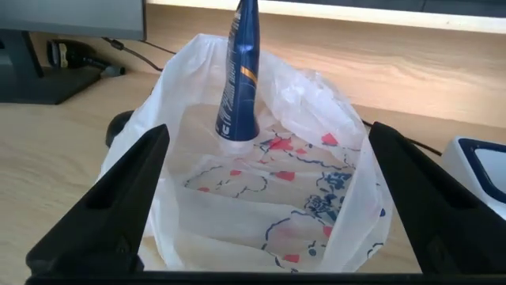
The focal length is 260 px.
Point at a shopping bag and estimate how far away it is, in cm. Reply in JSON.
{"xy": [269, 197], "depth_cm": 27.3}
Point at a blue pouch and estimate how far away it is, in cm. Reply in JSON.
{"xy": [239, 75], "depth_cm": 27.2}
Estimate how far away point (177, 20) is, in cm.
53.2
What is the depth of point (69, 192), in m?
0.271
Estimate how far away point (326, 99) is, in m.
0.367
